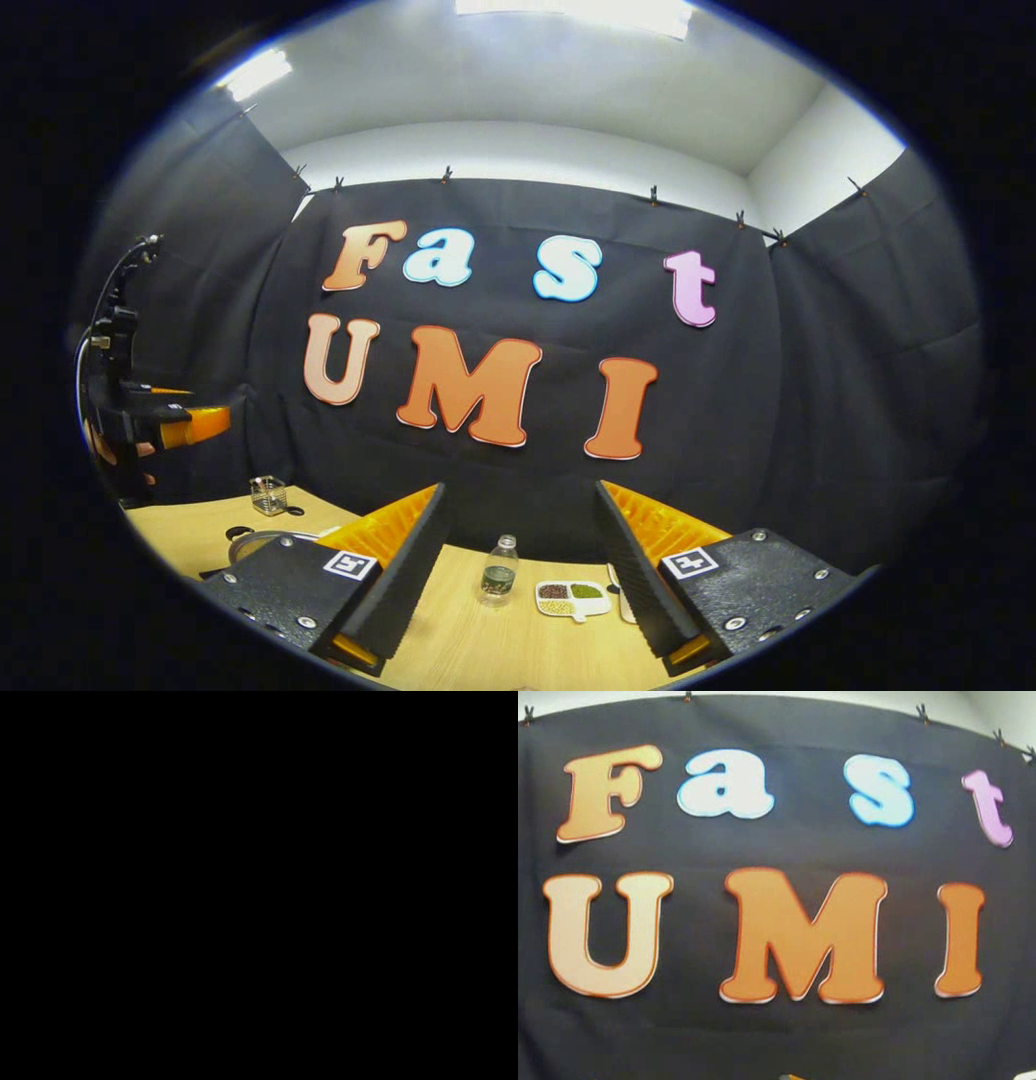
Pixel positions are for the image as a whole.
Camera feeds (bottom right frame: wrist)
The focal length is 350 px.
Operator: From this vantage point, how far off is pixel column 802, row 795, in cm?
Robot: Around 85.4 cm.
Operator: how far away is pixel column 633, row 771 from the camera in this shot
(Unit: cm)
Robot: Around 83.4 cm.
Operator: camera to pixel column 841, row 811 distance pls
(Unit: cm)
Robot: Around 84.5 cm.
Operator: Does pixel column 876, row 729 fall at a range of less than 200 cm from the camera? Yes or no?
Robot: Yes.
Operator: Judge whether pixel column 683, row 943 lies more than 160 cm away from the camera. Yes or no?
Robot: No.
